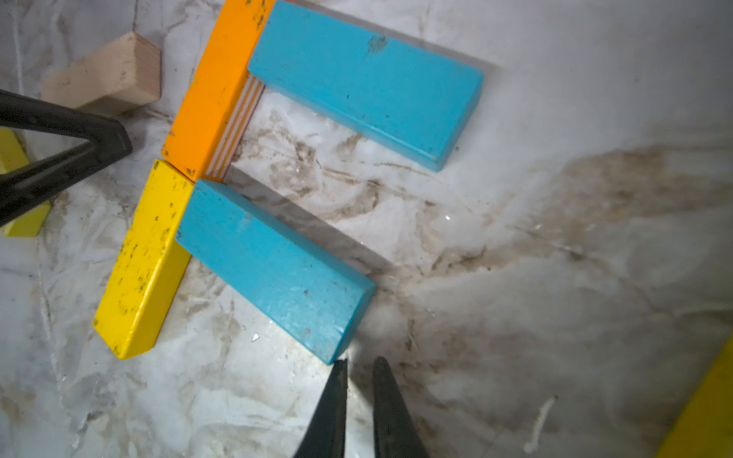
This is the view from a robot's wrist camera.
Operator: If the end effector travels 2.2 centimeters straight along where it's pointed, does it stop short of the short yellow plank seen at x=151, y=263?
Robot: yes
Operator: Up-down offset from the TCP line to the orange block, per the wrist camera? A rough figure will do.
Robot: 9 centimeters up
Operator: The teal-blue wooden plank seen at x=395, y=91: still ahead of the fingertips after they advance 2 centimeters in the direction they face?
Robot: yes
Operator: Is the teal-blue wooden plank seen at x=395, y=91 rightward of where the gripper currently is?
Robot: yes
